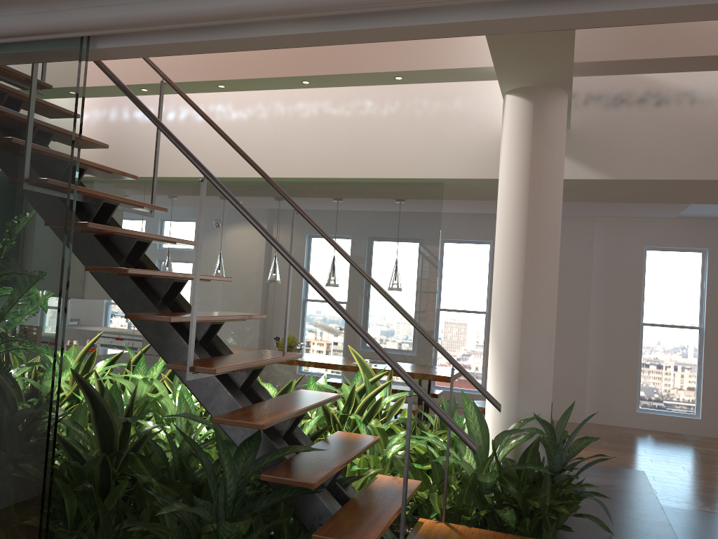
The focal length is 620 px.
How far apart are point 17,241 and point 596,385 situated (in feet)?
24.6

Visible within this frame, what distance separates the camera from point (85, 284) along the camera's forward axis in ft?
16.7

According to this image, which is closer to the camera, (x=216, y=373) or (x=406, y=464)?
(x=406, y=464)

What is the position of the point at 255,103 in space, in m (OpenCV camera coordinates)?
(-0.75, -1.21, 4.53)

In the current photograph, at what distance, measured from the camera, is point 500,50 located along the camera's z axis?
2707 millimetres

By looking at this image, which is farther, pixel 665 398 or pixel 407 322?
pixel 665 398

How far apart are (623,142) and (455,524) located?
245 cm

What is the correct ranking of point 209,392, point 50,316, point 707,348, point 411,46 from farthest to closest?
point 707,348, point 411,46, point 209,392, point 50,316

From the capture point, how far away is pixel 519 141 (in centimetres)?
313

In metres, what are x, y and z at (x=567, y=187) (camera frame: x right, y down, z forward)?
(1.38, -0.54, 4.10)

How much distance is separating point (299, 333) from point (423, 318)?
92 centimetres

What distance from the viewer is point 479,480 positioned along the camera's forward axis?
9.19 ft

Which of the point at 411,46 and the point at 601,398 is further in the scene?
the point at 601,398

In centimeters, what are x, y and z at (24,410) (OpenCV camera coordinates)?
(-113, 48, 210)

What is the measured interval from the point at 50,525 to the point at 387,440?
164cm

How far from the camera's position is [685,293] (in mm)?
7957

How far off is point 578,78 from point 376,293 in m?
1.88

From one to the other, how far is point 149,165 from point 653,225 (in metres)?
6.30

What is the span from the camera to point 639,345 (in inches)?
316

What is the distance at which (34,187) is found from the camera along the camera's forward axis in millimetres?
2140

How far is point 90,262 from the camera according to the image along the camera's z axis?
2663 millimetres

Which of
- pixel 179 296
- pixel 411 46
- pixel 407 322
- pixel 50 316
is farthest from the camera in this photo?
pixel 407 322

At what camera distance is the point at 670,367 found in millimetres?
7926
